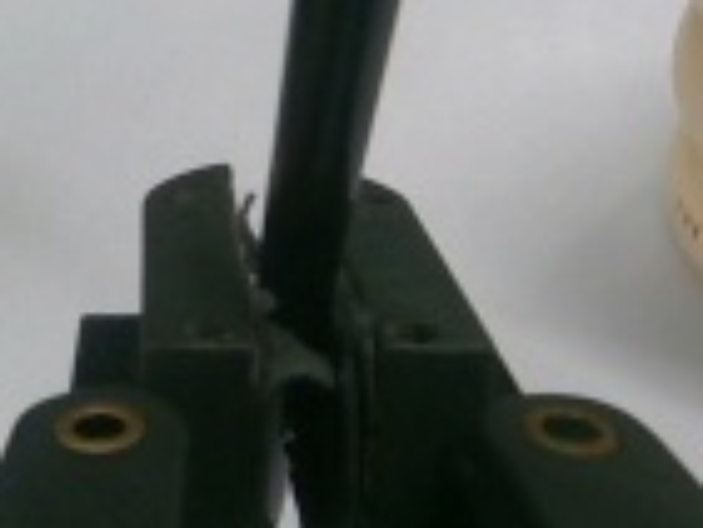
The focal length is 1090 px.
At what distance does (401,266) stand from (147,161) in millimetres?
254

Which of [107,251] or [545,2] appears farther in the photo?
[545,2]

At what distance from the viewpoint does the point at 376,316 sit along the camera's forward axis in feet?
0.27

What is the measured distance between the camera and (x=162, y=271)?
8.9 centimetres

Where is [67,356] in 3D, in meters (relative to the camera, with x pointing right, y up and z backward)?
(-0.076, -0.025, -0.282)

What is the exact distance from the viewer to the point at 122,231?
31.3cm

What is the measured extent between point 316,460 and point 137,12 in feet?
1.10

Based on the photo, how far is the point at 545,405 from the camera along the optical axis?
79 millimetres

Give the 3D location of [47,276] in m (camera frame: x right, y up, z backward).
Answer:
(-0.088, -0.004, -0.304)

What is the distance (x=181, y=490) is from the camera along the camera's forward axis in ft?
0.22

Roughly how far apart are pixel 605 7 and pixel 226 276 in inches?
11.47

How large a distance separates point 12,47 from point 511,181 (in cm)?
20.0

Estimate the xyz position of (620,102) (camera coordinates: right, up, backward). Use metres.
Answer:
(0.074, 0.046, -0.321)

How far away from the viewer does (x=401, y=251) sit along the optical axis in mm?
93

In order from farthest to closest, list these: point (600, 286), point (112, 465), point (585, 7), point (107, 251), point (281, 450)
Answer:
1. point (585, 7)
2. point (107, 251)
3. point (600, 286)
4. point (281, 450)
5. point (112, 465)

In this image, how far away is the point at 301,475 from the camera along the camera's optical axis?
0.09 metres

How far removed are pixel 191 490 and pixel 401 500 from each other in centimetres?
1.5

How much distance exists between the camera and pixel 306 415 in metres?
0.09

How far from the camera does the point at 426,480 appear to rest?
82mm

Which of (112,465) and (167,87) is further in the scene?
(167,87)

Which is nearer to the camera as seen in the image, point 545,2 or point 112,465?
point 112,465

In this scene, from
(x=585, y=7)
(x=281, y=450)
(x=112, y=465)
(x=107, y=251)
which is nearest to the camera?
(x=112, y=465)
